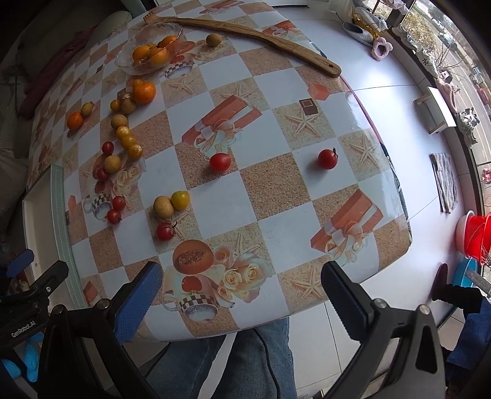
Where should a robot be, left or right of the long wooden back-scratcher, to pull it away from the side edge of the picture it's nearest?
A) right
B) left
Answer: B
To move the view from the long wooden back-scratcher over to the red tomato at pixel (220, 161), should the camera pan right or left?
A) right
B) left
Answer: B
